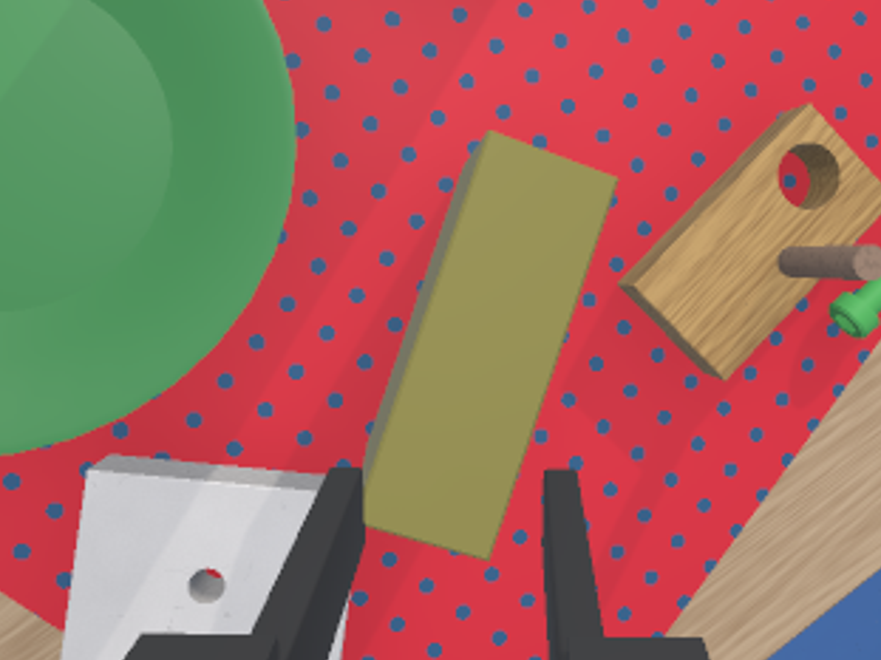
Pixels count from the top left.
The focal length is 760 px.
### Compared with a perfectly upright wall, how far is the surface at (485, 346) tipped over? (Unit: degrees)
90

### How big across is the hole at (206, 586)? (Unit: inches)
0.4

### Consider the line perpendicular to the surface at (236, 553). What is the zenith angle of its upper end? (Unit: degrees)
0

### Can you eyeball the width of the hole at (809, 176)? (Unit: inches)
0.8

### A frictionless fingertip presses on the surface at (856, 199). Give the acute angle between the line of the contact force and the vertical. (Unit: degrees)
0

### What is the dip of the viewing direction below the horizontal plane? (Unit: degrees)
84

